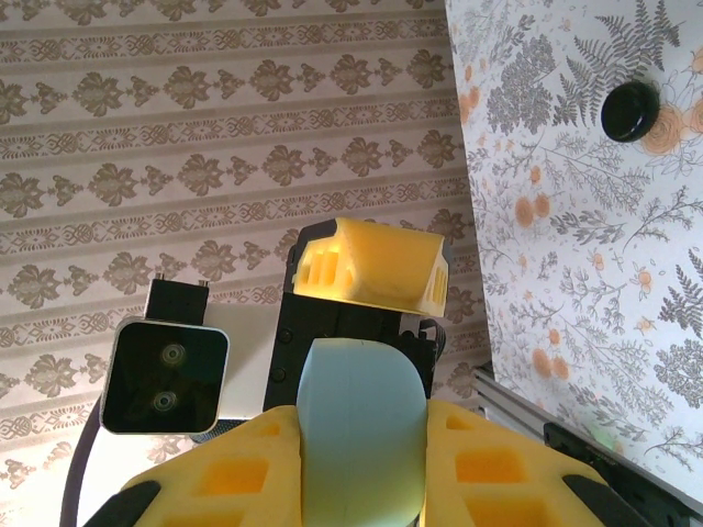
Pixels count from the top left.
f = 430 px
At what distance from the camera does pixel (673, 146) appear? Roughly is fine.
Pixel (673, 146) has a depth from the camera of 0.34 m.
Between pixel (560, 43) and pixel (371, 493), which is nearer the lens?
Of pixel (371, 493) and pixel (560, 43), the shallower in depth is pixel (371, 493).
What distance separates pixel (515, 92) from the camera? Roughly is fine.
Pixel (515, 92) lies at roughly 0.54 m from the camera.
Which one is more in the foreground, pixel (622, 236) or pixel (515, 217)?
For pixel (622, 236) versus pixel (515, 217), closer to the camera is pixel (622, 236).
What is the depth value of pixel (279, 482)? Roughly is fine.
The depth at pixel (279, 482) is 0.06 m.
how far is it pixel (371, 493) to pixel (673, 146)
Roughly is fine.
A straight line from pixel (371, 493) to pixel (673, 146) would be 0.39 m long.
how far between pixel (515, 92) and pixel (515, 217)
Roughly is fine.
The distance separating pixel (515, 92) and pixel (515, 217) is roughly 0.16 m.
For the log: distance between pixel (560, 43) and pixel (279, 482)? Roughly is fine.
The 3D distance between pixel (560, 43) and pixel (279, 482) comes to 0.52 m.
